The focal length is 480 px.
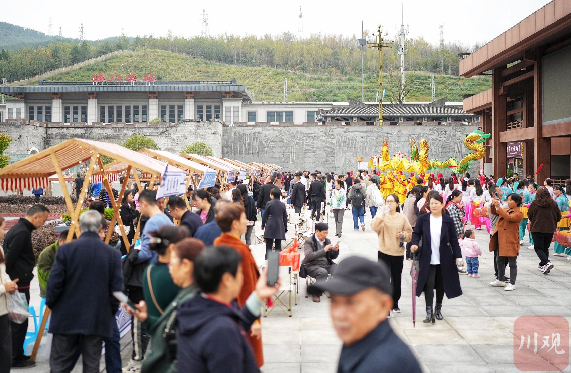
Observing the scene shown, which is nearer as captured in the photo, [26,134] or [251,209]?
[251,209]

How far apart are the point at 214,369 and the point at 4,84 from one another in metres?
68.8

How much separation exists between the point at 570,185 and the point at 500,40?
13.3m

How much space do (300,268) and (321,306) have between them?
2.07ft

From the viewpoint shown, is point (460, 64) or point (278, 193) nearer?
point (278, 193)

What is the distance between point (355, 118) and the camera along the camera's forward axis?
45688 millimetres

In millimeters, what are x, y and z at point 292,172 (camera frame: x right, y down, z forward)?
(606, -1141, 39969)

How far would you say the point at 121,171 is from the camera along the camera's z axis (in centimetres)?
1007

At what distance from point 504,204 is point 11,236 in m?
9.50

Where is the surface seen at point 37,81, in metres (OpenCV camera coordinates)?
(-38.87, -16.48, 74.56)

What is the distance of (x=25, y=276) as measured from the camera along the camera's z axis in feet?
15.5

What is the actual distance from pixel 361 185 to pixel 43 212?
9863mm

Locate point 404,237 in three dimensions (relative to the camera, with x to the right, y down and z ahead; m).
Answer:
(1.51, 0.64, 6.04)

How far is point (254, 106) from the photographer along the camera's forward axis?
1943 inches

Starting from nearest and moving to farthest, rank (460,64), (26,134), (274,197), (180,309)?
(180,309), (274,197), (460,64), (26,134)

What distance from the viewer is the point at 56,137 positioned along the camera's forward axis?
133ft

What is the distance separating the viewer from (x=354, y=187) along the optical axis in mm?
13430

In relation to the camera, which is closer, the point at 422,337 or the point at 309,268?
the point at 422,337

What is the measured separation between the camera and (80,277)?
3562 mm

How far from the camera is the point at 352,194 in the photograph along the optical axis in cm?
1342

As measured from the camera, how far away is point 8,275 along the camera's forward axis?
4105 mm

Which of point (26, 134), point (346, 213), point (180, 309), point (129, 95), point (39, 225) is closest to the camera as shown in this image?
point (180, 309)

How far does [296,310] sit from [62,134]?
129ft
